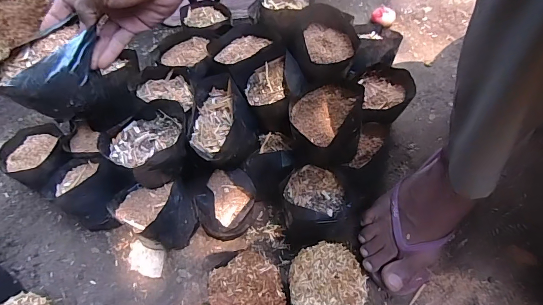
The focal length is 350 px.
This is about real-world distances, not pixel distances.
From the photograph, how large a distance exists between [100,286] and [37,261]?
118 millimetres

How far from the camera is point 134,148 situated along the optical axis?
1.461 ft

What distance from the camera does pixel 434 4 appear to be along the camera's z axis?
2.460 feet

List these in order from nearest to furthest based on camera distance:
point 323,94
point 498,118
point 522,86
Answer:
point 522,86 → point 498,118 → point 323,94

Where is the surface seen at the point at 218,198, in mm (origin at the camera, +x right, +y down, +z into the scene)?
(-75, 65, 495)

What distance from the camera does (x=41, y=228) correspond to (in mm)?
575

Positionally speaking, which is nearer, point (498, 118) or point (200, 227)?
point (498, 118)

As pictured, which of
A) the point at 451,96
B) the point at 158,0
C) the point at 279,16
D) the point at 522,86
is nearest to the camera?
the point at 522,86

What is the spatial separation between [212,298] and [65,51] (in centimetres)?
31.0

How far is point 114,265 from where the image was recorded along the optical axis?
0.53 meters

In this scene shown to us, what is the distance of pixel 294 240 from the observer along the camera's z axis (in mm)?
537

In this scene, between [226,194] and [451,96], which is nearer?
[226,194]

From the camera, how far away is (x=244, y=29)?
55.9cm

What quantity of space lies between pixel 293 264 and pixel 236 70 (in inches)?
10.95

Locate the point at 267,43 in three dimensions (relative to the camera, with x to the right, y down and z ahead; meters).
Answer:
(-0.007, -0.168, 0.555)

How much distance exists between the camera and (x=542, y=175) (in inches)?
22.25

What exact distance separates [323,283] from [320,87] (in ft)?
0.81

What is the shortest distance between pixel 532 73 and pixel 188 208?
41.5 cm

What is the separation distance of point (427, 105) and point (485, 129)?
1.147 ft

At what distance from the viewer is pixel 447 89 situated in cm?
64.3

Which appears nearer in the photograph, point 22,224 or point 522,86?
point 522,86

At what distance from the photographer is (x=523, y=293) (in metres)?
0.48

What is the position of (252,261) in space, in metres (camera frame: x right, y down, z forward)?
(-0.023, 0.129, 0.417)
